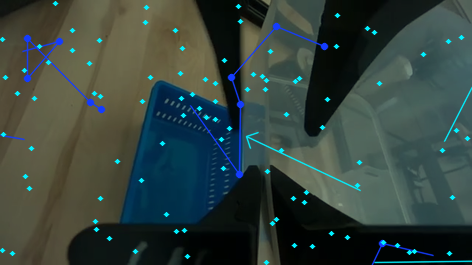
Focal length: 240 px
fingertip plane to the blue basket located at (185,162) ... 17 centimeters
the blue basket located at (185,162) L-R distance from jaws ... Left: 8 centimeters
